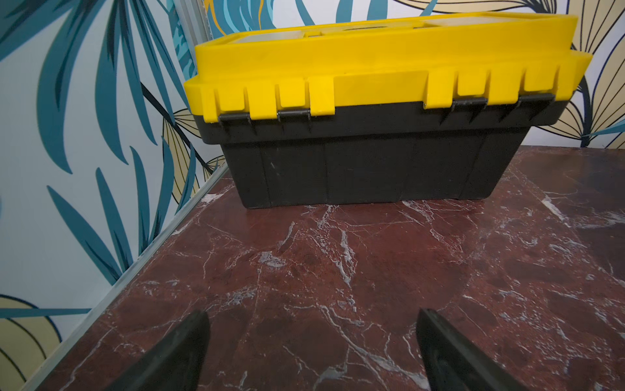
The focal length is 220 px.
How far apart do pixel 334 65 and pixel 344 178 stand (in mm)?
117

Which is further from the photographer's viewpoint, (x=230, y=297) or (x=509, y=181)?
(x=509, y=181)

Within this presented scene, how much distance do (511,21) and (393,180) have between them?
0.527 ft

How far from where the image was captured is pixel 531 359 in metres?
0.163

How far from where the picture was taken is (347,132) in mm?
216

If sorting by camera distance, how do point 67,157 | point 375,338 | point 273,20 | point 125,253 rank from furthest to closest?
point 273,20 → point 125,253 → point 67,157 → point 375,338

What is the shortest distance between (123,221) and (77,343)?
14.5 cm

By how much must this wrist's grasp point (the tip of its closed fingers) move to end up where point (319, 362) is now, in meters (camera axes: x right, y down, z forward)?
(0.006, 0.072, 0.075)

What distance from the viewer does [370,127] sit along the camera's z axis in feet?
0.695

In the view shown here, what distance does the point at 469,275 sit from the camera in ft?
0.705

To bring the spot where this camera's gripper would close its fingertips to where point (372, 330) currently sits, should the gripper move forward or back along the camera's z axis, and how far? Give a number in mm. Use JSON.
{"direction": "forward", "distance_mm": 89}

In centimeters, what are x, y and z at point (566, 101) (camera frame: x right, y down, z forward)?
(22.3, -7.6, 19.0)

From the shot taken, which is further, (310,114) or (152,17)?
(152,17)

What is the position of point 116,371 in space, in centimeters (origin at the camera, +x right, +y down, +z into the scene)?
(-15.6, 13.2, 17.4)

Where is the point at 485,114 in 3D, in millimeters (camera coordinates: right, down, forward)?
(159, -69, 200)

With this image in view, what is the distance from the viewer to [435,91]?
0.612ft

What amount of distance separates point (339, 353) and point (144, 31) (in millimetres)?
435

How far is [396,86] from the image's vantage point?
0.623 ft

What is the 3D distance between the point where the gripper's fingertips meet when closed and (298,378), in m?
0.104

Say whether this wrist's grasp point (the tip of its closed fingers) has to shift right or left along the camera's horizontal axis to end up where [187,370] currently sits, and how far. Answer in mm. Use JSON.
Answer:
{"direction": "left", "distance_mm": 46}

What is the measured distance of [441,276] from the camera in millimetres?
216

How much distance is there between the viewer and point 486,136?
0.745 ft

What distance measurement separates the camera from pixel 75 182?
0.791ft

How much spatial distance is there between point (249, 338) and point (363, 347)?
9.5cm

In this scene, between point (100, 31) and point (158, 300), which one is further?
point (100, 31)

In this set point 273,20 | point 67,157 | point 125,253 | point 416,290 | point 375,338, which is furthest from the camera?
point 273,20
